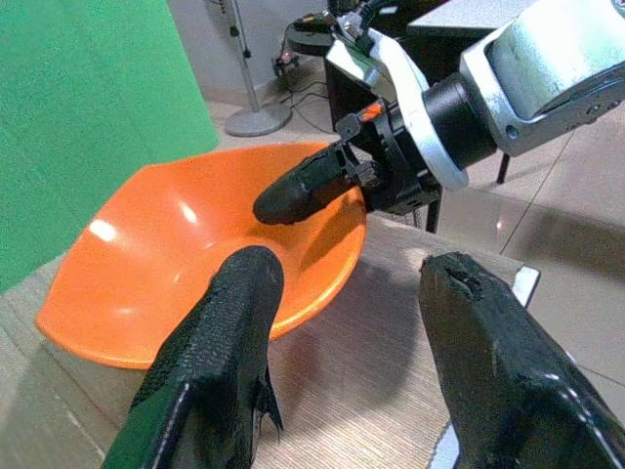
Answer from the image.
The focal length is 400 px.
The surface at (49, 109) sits 0.32 metres from the camera.
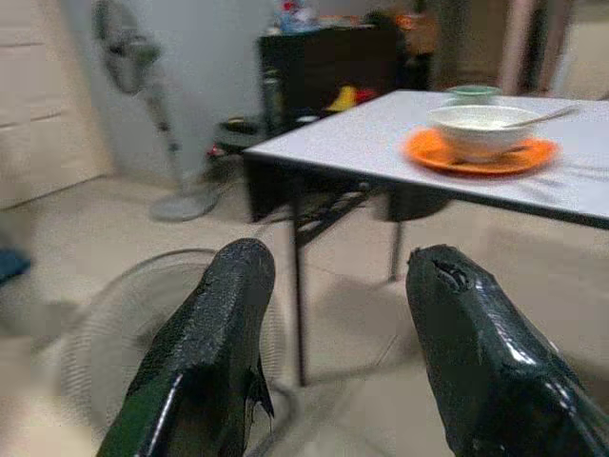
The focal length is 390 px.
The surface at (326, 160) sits 0.69 metres from the camera.
